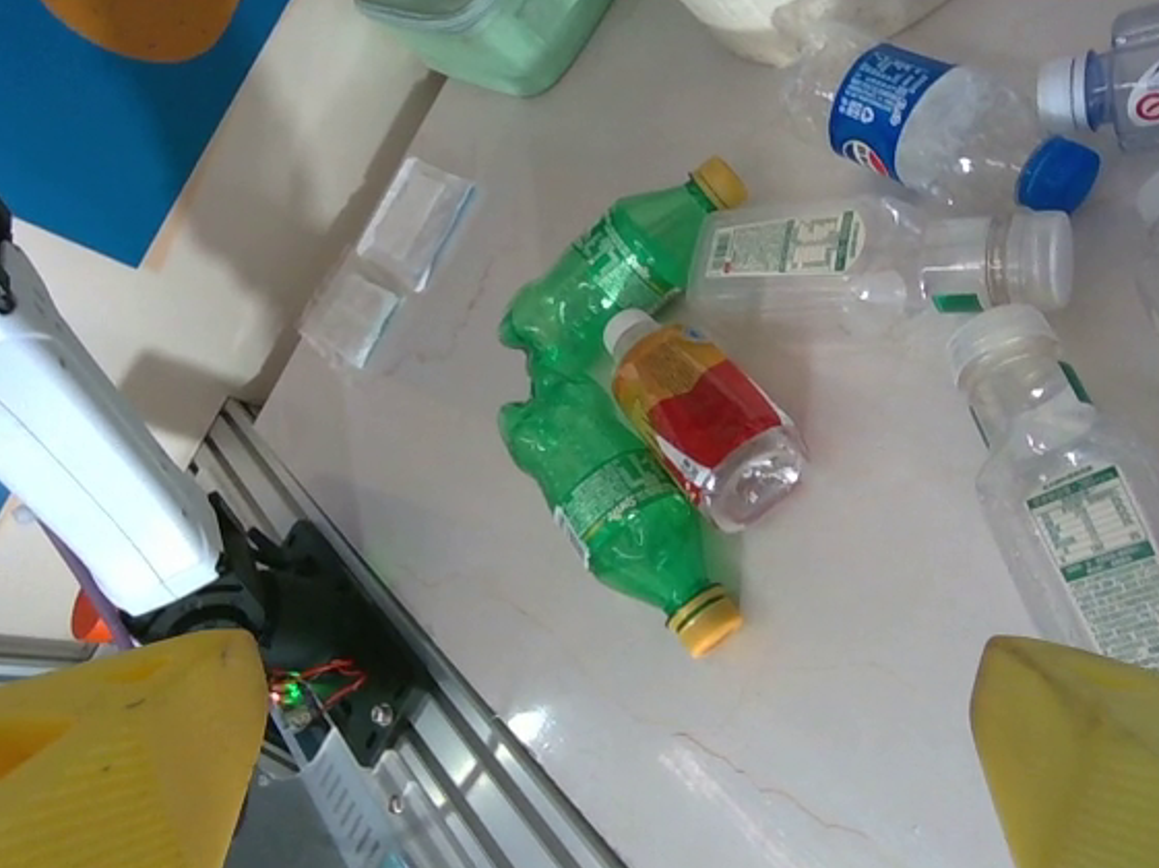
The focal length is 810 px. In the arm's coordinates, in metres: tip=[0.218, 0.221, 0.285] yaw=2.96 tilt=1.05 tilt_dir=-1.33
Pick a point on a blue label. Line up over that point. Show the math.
Blue label: at (885, 83)
Going straight down, the gripper lands at: (1050, 738)
Error right in the image ~ -0.001 m
Error up in the image ~ 0.272 m
Image right, in the arm's axes = (cos(yaw), sin(yaw)) = (cos(2.96), sin(2.96)) = (-0.984, 0.181)
Image up, in the arm's axes = (-sin(yaw), cos(yaw)) = (-0.181, -0.984)
Move = error right * image right + error up * image up = -0.001 * (-0.984, 0.181) + 0.272 * (-0.181, -0.984) = (-0.048, -0.268) m
Target = tip + move = (0.218, 0.221) + (-0.048, -0.268) = (0.170, -0.047) m
Length of the move = sqrt((-0.048)**2 + (-0.268)**2) = 0.272 m
Lined up already (within 0.02 m)? 0.272 >= 0.02, so no
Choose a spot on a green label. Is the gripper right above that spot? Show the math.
Green label: at (618, 273)
Going straight down, the gripper lands at: (1050, 738)
Error right in the image ~ -0.155 m
Error up in the image ~ 0.232 m
Image right, in the arm's axes = (cos(yaw), sin(yaw)) = (cos(2.96), sin(2.96)) = (-0.984, 0.181)
Image up, in the arm's axes = (-sin(yaw), cos(yaw)) = (-0.181, -0.984)
Move = error right * image right + error up * image up = -0.155 * (-0.984, 0.181) + 0.232 * (-0.181, -0.984) = (0.111, -0.256) m
Target = tip + move = (0.218, 0.221) + (0.111, -0.256) = (0.329, -0.035) m
Length of the move = sqrt(0.111**2 + (-0.256)**2) = 0.279 m
Lined up (within 0.02 m)? 0.279 >= 0.02, so no
